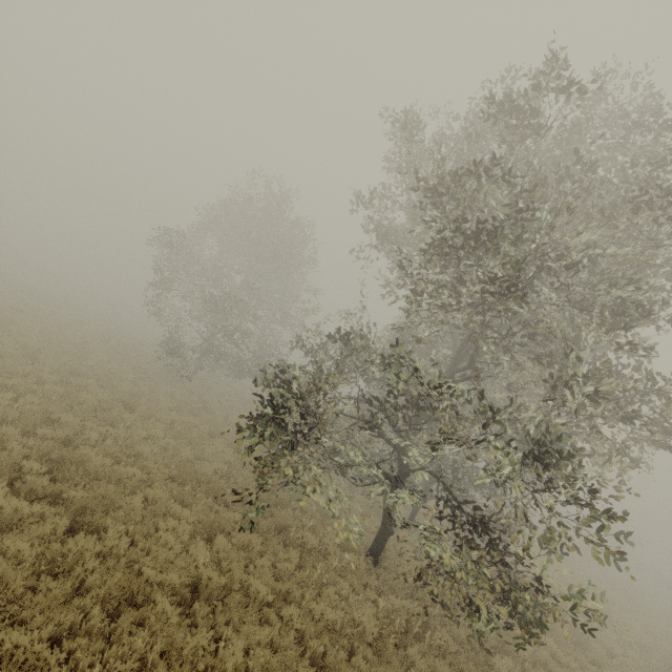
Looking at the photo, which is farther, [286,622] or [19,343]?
[19,343]

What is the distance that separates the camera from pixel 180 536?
743 cm

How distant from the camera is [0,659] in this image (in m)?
4.30

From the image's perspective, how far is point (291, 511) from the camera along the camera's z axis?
38.1ft

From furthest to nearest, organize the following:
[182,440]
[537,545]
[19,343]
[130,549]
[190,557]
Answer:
1. [537,545]
2. [19,343]
3. [182,440]
4. [190,557]
5. [130,549]

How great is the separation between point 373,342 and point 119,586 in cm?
703

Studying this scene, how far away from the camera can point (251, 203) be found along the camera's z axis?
24484mm

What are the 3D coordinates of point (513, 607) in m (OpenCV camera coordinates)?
(3.57, 5.44, 6.74)

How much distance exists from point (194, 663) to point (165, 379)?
19678 mm

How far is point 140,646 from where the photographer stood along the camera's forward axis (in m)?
4.98

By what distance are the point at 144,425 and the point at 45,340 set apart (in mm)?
9007

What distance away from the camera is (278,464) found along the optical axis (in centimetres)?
746

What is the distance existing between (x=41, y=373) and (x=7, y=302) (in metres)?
14.6

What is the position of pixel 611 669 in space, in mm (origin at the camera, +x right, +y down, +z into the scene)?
(9017, 10906, 10992)

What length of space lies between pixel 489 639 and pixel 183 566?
856cm

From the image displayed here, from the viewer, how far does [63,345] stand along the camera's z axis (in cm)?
1848

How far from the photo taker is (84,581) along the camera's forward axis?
18.6 ft

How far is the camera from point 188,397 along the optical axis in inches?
762

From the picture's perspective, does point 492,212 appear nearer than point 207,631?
No

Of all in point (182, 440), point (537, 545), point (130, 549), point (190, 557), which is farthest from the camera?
point (537, 545)

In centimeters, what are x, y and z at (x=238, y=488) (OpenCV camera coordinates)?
(-328, 516, 1134)

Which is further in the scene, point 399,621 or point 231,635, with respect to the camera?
point 399,621
